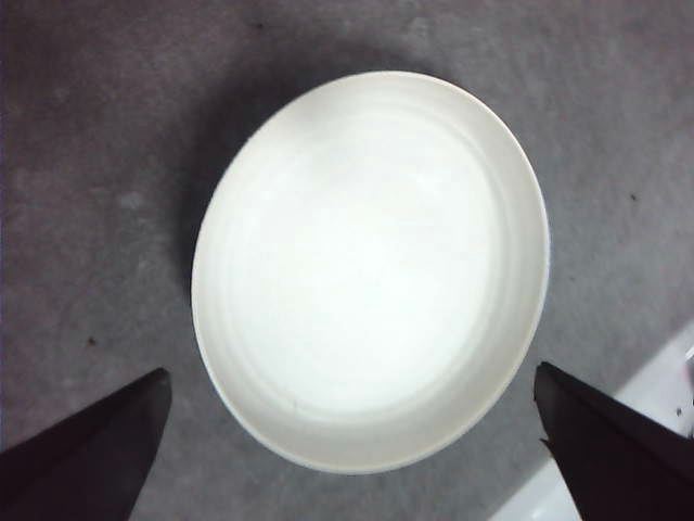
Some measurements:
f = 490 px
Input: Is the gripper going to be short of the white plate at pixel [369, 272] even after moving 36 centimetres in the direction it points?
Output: no
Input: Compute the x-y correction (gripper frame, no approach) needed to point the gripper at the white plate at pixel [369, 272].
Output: right by 0.7 centimetres / down by 3.0 centimetres
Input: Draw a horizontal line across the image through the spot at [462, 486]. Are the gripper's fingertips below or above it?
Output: above
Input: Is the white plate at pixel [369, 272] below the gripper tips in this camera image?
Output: no
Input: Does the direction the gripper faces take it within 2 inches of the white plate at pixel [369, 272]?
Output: yes
